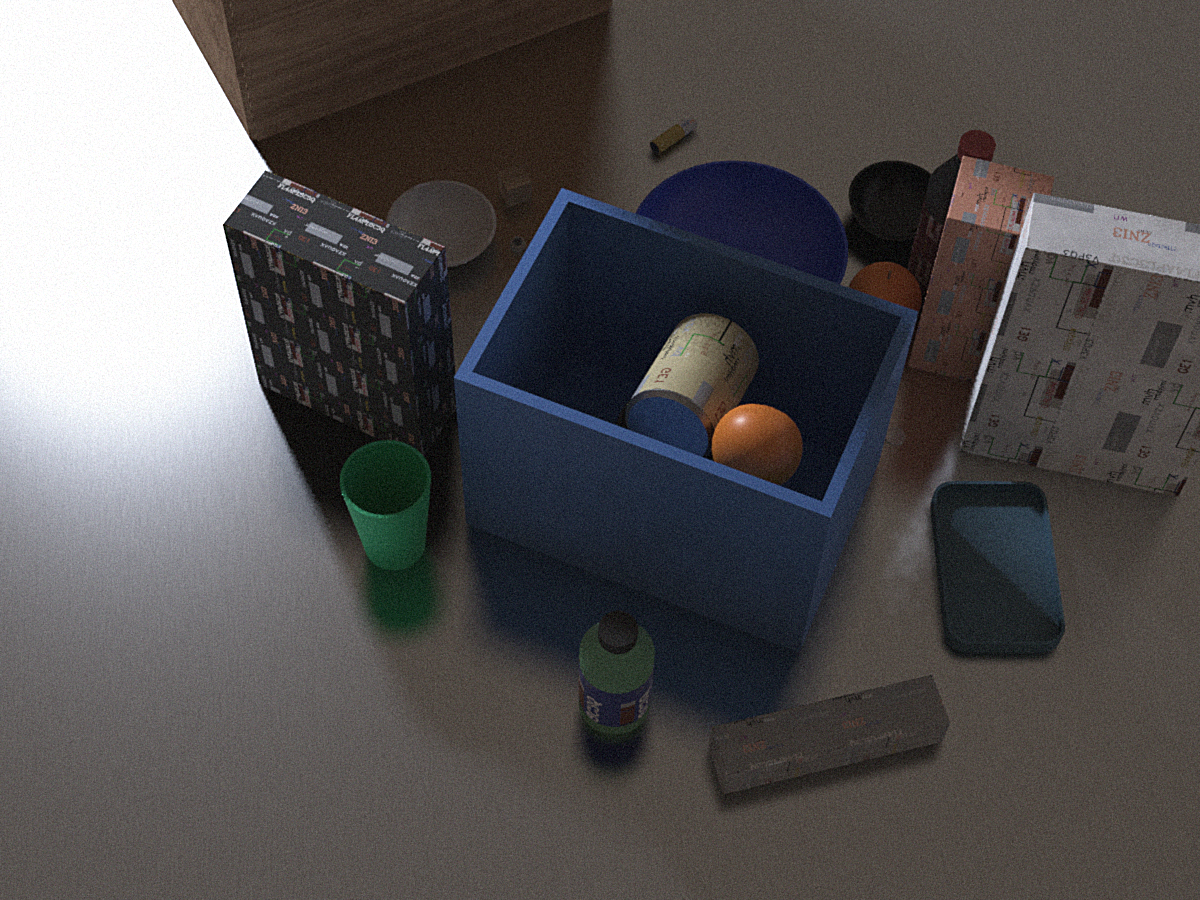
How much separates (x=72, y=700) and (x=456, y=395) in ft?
1.317

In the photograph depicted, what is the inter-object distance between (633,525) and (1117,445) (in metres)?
0.423

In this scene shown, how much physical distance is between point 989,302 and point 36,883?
2.926 feet

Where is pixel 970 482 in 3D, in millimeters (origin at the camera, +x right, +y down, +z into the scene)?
(315, 28, 1673)

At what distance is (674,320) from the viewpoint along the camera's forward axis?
64.49 inches

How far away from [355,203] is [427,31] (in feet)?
0.601

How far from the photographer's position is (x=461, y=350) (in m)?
1.755

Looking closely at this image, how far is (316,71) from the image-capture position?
1.844 m

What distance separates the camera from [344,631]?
1606 mm

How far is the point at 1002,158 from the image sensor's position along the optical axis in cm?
188.4

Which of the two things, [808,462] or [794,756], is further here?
[808,462]

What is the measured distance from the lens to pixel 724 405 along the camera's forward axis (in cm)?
151.2

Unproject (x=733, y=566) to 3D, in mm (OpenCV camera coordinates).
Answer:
(104, 91, 1532)

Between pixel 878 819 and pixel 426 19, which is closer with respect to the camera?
pixel 878 819

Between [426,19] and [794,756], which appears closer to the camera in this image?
[794,756]

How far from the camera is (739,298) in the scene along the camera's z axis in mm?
1577

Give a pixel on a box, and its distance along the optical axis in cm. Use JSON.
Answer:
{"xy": [828, 734], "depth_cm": 152.2}

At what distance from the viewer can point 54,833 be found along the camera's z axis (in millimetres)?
1510
